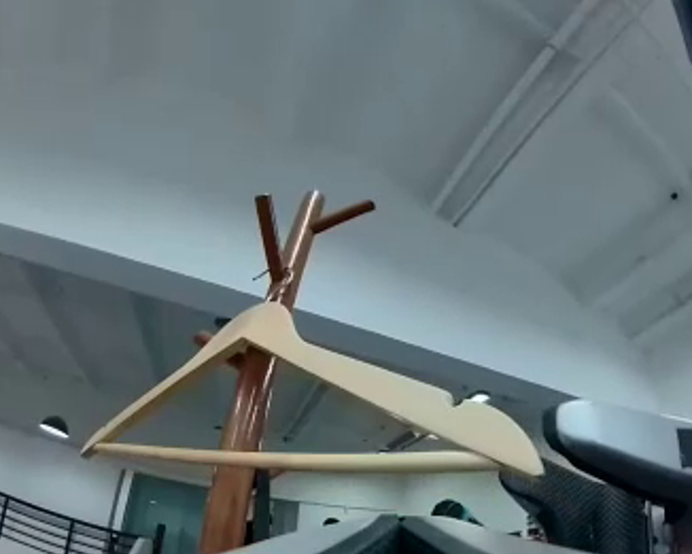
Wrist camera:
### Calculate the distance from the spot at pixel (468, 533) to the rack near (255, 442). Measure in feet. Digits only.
0.6

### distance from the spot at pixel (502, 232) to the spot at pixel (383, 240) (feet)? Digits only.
3.7

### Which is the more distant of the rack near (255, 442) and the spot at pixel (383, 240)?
spot at pixel (383, 240)

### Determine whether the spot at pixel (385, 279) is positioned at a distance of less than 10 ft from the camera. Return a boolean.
true

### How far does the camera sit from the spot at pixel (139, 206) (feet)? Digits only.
4.7

